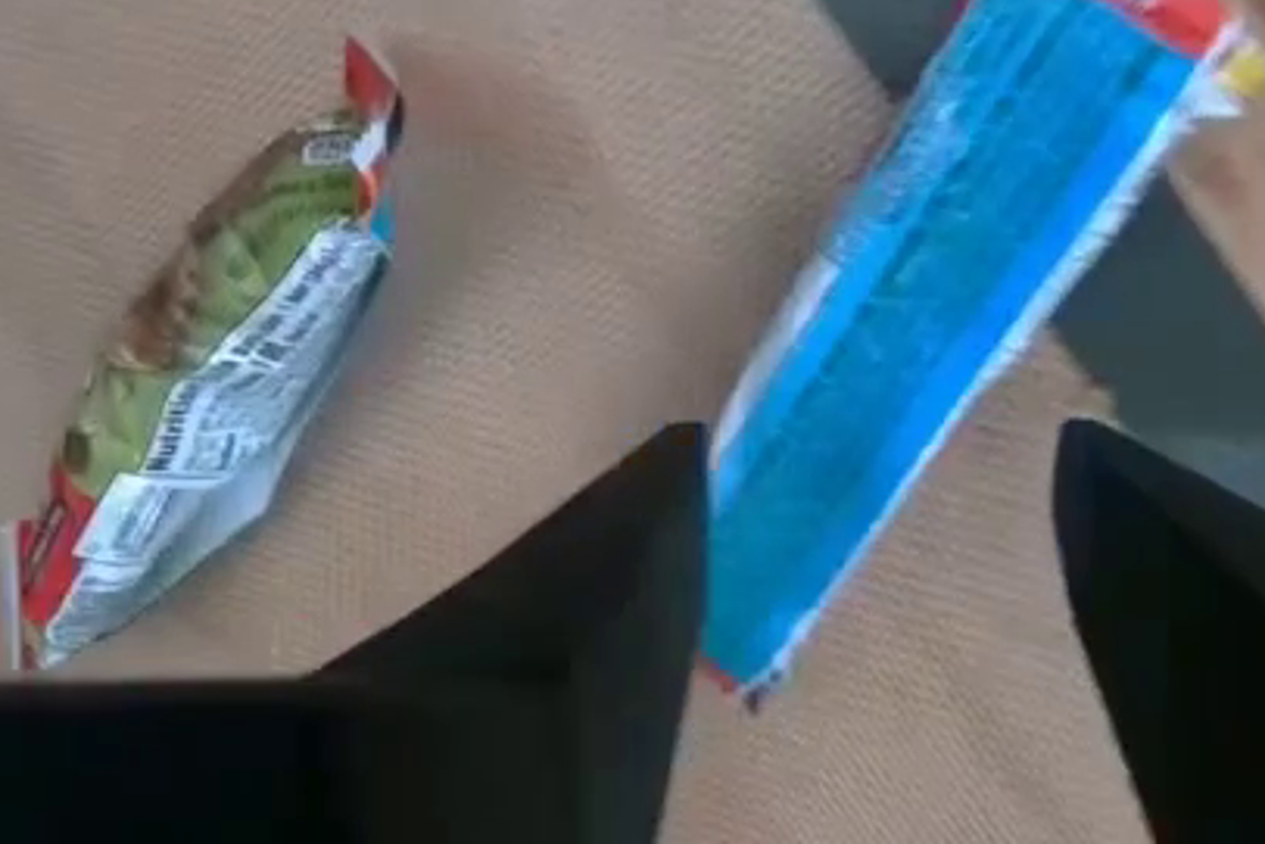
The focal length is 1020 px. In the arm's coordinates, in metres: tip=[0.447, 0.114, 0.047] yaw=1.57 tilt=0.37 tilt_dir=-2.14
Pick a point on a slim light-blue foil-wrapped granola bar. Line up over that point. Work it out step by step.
Slim light-blue foil-wrapped granola bar: pixel (973, 253)
Spot straight below the gripper: (928, 399)
Offset right in the image ≈ 0.004 m
Offset up in the image ≈ 0.019 m
Image right, in the arm's axes = (cos(yaw), sin(yaw)) = (cos(1.57), sin(1.57)) = (0.001, 1.000)
Image up, in the arm's axes = (-sin(yaw), cos(yaw)) = (-1.000, 0.001)
Move = offset right × image right + offset up × image up = 0.004 × (0.001, 1.000) + 0.019 × (-1.000, 0.001) = (-0.019, 0.004) m
Goal = tip + move = (0.447, 0.114) + (-0.019, 0.004) = (0.428, 0.118) m
Length of the move = √((-0.019)² + 0.004²) = 0.019 m
Lined up to begin with (within 0.02 m)? 0.019 < 0.02, so yes
